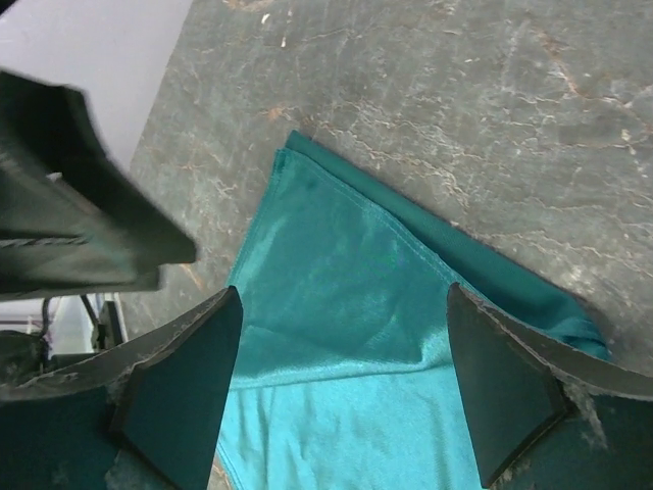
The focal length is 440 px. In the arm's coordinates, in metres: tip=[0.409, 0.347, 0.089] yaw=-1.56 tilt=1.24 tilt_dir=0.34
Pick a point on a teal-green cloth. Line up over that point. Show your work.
Teal-green cloth: pixel (345, 413)
Spot straight below the gripper: (460, 308)
Error right in the picture ≈ -0.079 m
Error up in the picture ≈ -0.055 m
Picture right, in the arm's axes = (cos(yaw), sin(yaw)) = (cos(-1.56), sin(-1.56)) = (0.011, -1.000)
Picture up, in the arm's axes = (-sin(yaw), cos(yaw)) = (1.000, 0.011)
Move = error right × picture right + error up × picture up = -0.079 × (0.011, -1.000) + (-0.055) × (1.000, 0.011) = (-0.056, 0.078) m
Goal = tip + move = (0.409, 0.347) + (-0.056, 0.078) = (0.353, 0.425) m
Distance to move = √((-0.056)² + 0.078²) = 0.096 m
Lined up already (within 0.02 m)? 0.096 ≥ 0.02, so no
